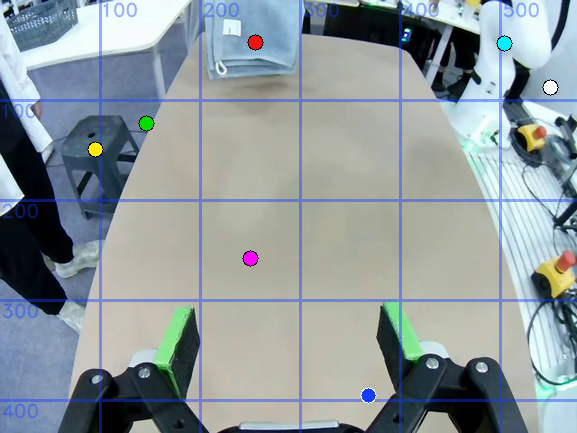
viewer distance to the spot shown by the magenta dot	41.1 centimeters
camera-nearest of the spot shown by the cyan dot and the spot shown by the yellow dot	the spot shown by the cyan dot
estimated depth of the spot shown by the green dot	188.1 centimeters
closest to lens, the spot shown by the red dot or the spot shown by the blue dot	the spot shown by the blue dot
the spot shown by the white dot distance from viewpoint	180.1 centimeters
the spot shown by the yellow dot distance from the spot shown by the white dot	300.9 centimeters
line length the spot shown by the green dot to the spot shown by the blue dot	201.6 centimeters
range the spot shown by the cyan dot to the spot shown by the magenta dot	77.3 centimeters
